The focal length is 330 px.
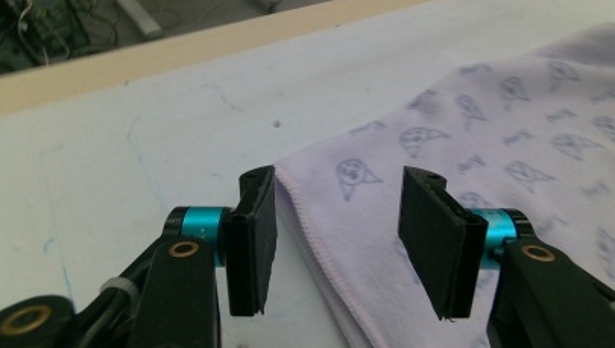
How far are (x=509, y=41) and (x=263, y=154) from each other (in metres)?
0.289

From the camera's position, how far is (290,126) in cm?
23.6

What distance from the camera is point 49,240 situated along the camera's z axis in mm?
171

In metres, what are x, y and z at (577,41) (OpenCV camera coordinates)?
(0.253, -0.124, 0.308)

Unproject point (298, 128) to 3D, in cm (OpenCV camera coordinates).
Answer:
(-0.6, -3.2, 23.5)

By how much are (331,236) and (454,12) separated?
314 mm

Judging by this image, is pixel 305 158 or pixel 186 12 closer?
pixel 305 158

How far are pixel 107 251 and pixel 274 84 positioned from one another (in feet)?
0.543

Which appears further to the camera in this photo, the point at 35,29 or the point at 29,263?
the point at 35,29

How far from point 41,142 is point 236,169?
128 mm

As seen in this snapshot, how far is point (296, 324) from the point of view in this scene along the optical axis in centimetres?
15.5

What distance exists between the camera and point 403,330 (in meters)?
0.157

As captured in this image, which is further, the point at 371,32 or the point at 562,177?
the point at 371,32

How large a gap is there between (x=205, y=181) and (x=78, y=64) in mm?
169

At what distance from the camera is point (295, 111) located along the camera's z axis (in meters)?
0.246

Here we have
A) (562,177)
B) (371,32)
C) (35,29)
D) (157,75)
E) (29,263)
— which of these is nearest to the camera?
(29,263)

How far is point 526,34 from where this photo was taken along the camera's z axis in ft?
1.143

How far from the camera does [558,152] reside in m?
0.242

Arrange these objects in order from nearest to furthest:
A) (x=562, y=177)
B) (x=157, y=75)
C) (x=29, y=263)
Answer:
(x=29, y=263)
(x=562, y=177)
(x=157, y=75)

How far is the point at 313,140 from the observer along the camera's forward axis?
0.751 ft

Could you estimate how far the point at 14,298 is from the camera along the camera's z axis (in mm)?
153

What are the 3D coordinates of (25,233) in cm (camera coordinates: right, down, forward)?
(-15.0, 3.1, 17.2)

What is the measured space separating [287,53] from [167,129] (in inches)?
5.00
